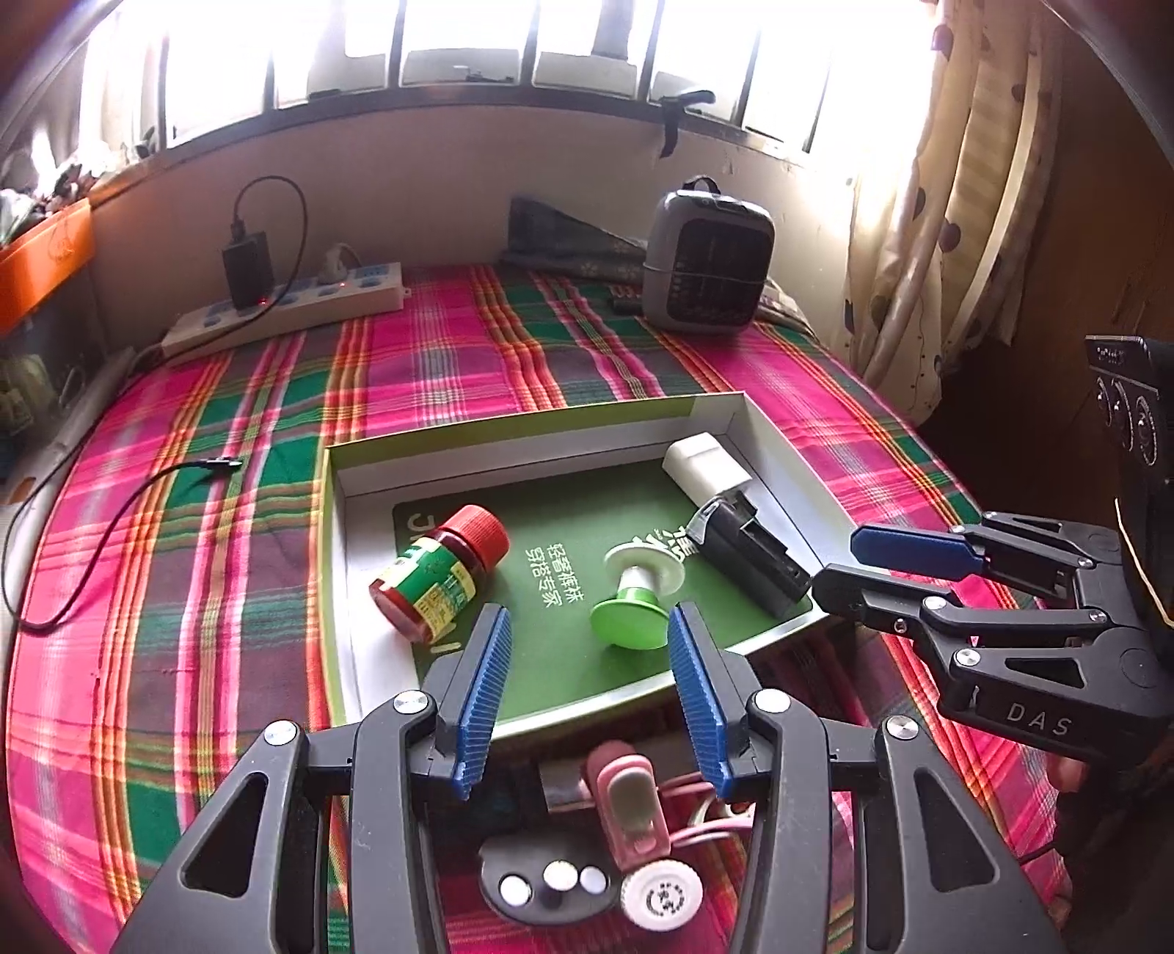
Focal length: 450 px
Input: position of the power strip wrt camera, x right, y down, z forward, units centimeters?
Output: (-19.1, -18.8, 34.2)
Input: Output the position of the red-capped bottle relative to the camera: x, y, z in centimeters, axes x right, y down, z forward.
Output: (-5.3, 2.6, 15.9)
